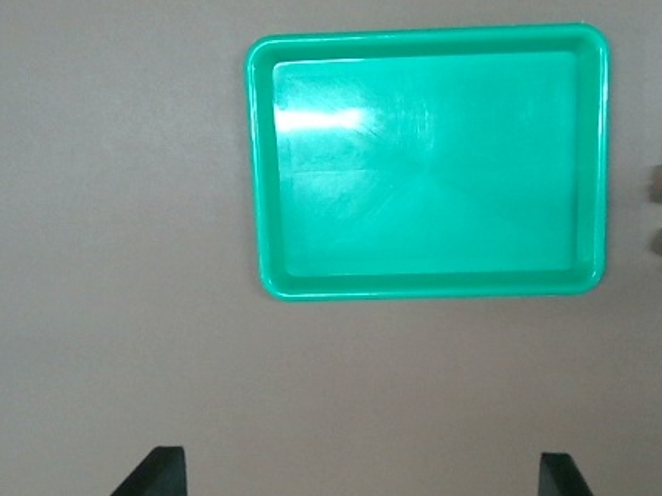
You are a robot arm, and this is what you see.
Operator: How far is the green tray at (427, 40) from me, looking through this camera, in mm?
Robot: 548
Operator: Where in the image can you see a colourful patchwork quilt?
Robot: colourful patchwork quilt not found
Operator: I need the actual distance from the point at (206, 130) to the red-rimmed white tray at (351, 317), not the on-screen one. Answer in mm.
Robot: not visible
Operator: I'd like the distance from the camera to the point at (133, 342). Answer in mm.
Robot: 659
